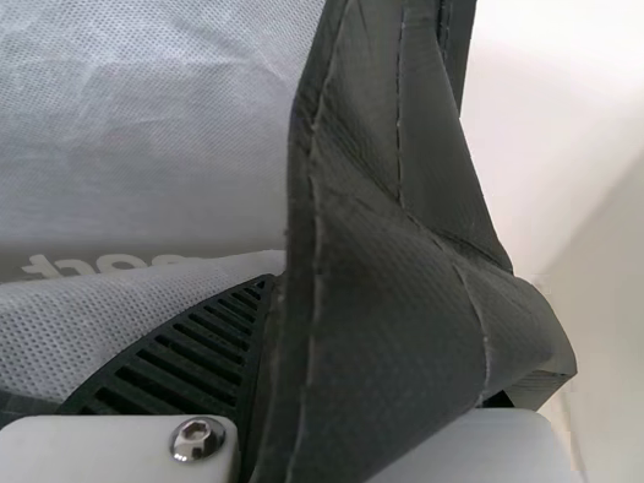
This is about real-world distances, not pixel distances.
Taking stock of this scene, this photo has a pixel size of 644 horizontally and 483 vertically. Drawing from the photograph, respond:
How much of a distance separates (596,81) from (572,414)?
304mm

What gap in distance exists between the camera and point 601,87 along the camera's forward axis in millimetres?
344

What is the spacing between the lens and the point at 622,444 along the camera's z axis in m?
0.37

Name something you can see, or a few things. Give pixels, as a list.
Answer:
- bag (391, 292)

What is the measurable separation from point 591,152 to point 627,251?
87 mm

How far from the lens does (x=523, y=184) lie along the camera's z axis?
1.390ft

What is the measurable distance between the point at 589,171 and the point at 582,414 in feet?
0.73

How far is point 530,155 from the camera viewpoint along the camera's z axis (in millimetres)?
396

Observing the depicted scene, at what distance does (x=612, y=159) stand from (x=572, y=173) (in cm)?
3.3

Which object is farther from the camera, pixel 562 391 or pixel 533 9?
pixel 562 391

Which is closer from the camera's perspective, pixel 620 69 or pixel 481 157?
pixel 620 69

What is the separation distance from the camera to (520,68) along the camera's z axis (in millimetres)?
335

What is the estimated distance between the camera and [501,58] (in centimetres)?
33.0

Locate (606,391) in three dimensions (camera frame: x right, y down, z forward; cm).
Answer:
(24.5, 12.9, 40.0)

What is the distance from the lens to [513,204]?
0.44 m

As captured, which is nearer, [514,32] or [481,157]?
[514,32]

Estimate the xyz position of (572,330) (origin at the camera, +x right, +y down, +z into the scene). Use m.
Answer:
(0.246, 0.087, 0.460)

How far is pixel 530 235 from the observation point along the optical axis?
1.573 ft
